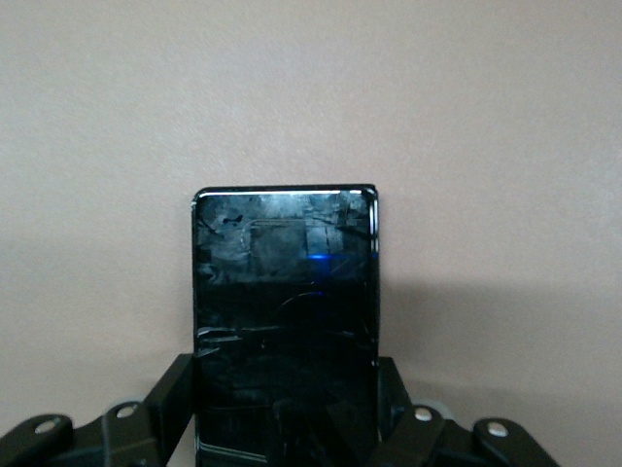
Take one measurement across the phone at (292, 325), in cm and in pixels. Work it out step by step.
Physical size ≈ 6.7 cm
Endpoints: (194, 327), (378, 325)
Size in the image = √((378 − 194)² + (327 − 325)²) = 184 px
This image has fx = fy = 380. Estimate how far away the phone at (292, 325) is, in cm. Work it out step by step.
Depth = focal length × physical size ÷ size in the image = 380 × 6.7 ÷ 184 = 13.8 cm
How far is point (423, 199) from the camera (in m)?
0.15
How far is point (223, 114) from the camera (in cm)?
15.7
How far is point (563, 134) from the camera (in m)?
0.15
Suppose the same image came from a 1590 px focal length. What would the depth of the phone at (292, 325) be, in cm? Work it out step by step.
Depth = focal length × physical size ÷ size in the image = 1590 × 6.7 ÷ 184 = 57.9 cm
